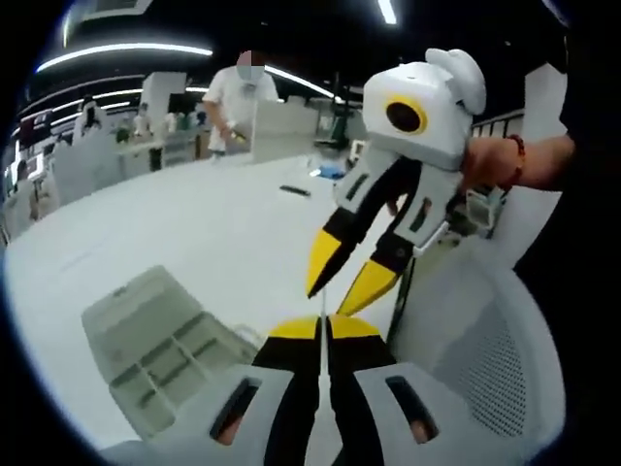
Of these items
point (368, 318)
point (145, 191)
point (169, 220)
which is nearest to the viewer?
point (368, 318)

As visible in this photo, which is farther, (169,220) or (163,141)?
(163,141)

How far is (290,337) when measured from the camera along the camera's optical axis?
3.23 inches

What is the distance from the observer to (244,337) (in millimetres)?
217

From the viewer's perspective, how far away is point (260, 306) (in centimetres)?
26.7

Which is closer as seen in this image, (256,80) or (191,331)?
(191,331)

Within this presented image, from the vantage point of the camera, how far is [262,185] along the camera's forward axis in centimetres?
73.6

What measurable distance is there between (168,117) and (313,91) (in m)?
3.291

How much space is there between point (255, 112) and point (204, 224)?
777mm

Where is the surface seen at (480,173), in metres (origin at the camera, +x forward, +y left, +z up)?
(0.145, -0.152, 0.050)

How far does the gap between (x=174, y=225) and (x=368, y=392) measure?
20.23 inches

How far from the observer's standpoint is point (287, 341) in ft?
0.258

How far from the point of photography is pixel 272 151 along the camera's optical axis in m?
1.174

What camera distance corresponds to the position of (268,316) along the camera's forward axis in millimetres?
255

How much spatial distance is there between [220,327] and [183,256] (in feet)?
0.700

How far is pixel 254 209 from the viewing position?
54.8 centimetres

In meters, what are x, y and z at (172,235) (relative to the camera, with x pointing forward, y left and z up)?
(0.373, 0.325, -0.020)
